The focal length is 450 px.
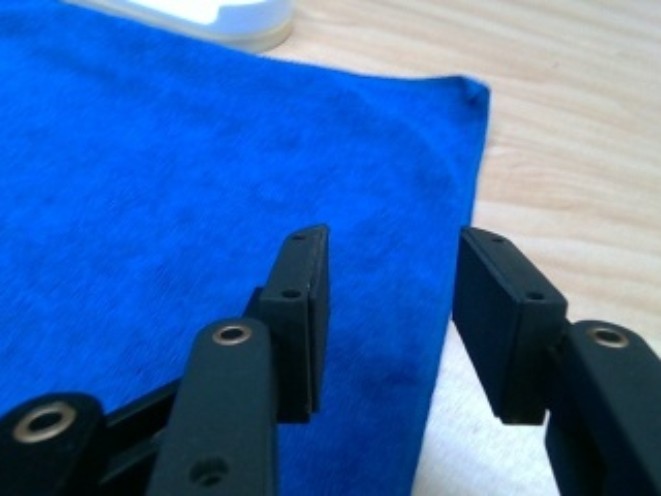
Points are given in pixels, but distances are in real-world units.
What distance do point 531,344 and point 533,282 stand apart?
0.44 inches

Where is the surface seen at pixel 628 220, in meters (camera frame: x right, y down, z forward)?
(0.127, -0.012, 0.183)

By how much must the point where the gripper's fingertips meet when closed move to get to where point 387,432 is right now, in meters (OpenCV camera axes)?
(0.001, 0.047, 0.017)

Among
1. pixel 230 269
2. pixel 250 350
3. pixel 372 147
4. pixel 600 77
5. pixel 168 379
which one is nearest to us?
pixel 250 350

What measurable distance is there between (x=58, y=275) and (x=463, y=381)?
138mm

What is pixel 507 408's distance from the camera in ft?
0.261

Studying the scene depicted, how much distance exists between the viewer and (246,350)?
6.8cm

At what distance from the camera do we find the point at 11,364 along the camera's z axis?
0.136 meters

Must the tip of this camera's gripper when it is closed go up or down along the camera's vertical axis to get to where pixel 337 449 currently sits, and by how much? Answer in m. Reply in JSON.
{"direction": "down", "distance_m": 0.050}

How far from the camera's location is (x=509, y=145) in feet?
0.683

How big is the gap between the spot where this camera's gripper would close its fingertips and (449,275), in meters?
0.056

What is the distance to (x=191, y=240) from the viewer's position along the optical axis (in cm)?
16.5

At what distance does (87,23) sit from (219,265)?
17.7cm

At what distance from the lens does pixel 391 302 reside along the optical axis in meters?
0.153

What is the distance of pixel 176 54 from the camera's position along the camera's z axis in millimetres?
232

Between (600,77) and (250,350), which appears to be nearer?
(250,350)

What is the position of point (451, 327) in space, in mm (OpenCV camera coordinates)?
(42, 27, 152)

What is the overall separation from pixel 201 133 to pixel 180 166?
0.84 inches

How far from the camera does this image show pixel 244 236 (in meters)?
0.167

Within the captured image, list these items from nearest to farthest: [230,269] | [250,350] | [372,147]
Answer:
[250,350]
[230,269]
[372,147]

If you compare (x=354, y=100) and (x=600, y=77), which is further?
(x=600, y=77)

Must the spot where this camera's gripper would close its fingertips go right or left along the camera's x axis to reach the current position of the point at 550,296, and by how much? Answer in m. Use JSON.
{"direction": "right", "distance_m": 0.022}

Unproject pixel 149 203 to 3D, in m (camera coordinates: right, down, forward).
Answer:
(-0.069, -0.017, 0.175)

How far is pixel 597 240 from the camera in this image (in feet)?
0.575

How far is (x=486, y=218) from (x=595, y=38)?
19.8 cm

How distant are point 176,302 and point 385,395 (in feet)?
0.241
